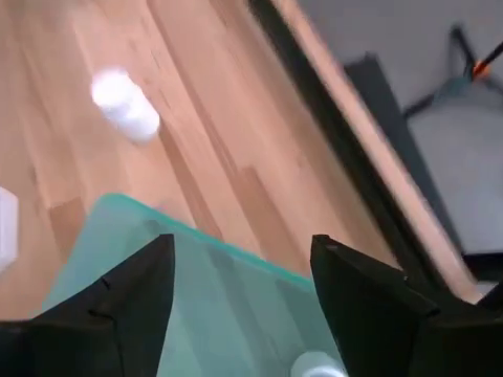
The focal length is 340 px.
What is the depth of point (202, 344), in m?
0.284
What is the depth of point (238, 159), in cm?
31.6
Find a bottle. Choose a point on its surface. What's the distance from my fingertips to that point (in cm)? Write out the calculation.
Where the fingertips would meet: at (248, 246), depth ≈ 10.9 cm
Bottle: at (129, 111), depth ≈ 28.4 cm
Forward = object depth − fingertip depth = 28.4 − 10.9 = 17.5 cm
Right of the fingertips ≈ -8.3 cm
Down from the fingertips ≈ -8.4 cm
Straight-line distance = √(forward² + right² + down²) = √(17.5² + (-8.3)² + (-8.4)²) = 21.1 cm
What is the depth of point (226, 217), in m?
0.304
